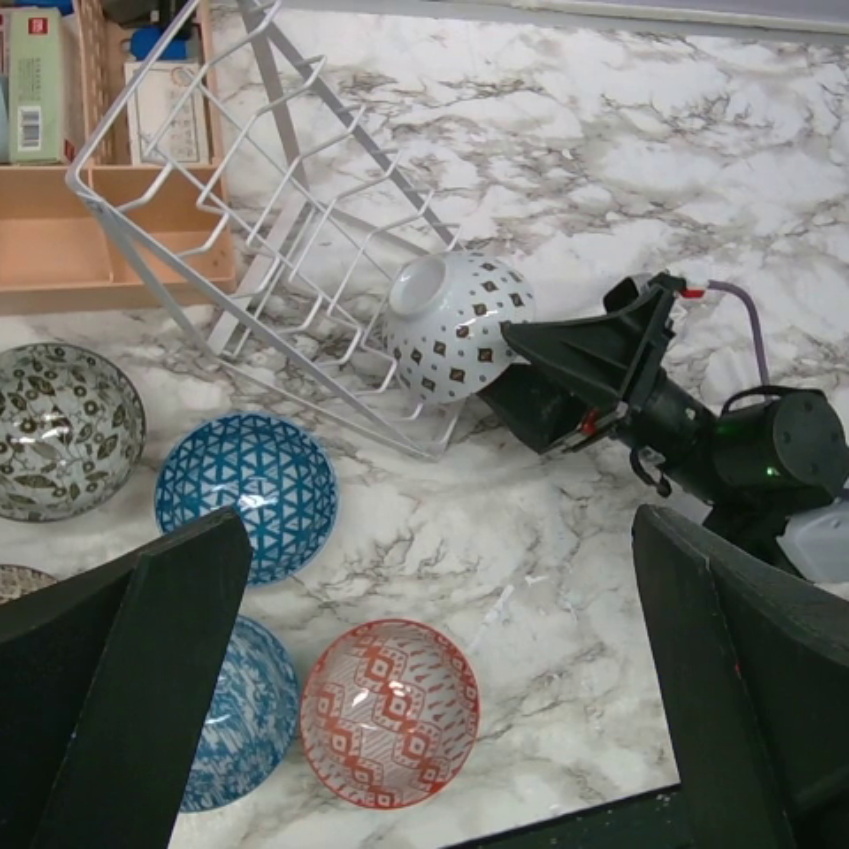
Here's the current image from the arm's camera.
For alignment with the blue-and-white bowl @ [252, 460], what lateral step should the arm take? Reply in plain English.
Taken left-right from the claw, the blue-and-white bowl @ [252, 460] is located 15.0 cm left.
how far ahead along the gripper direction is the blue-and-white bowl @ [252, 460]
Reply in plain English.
Looking down the gripper's axis, the fingertips are behind the blue-and-white bowl @ [252, 460] by 22.4 cm.
